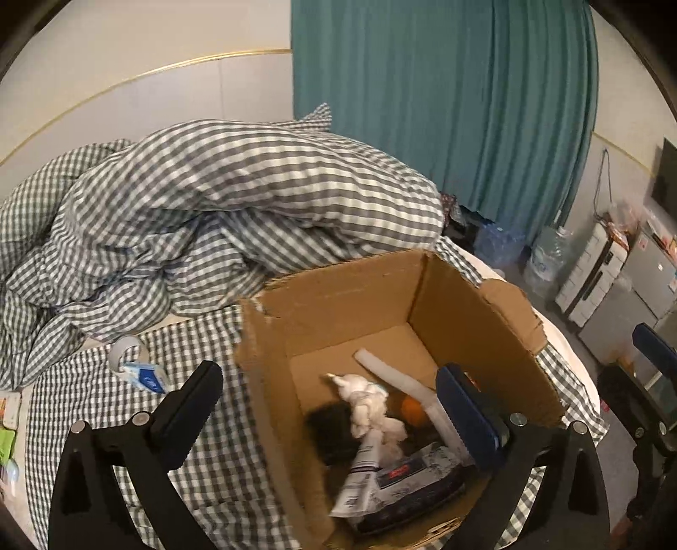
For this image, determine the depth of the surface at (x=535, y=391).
~19.3 centimeters
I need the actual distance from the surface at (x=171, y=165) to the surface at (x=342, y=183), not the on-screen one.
~23.9 centimeters
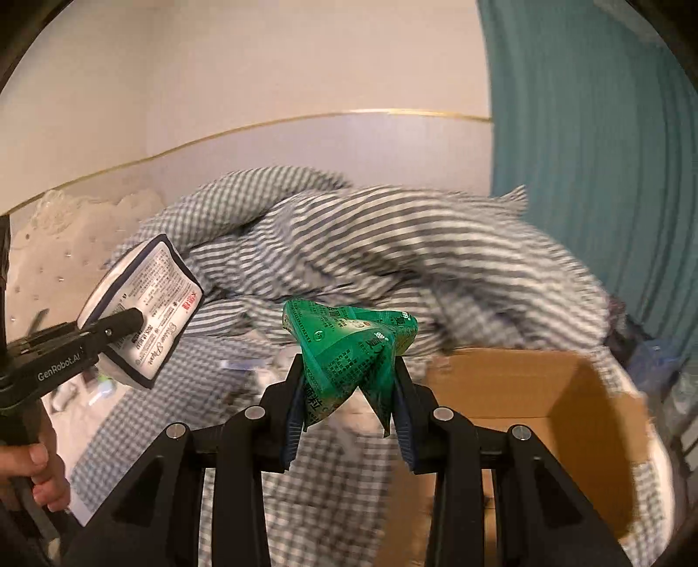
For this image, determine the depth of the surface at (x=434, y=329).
~54.9 centimeters
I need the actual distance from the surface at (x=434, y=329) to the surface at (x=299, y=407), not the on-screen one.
~50.3 centimeters
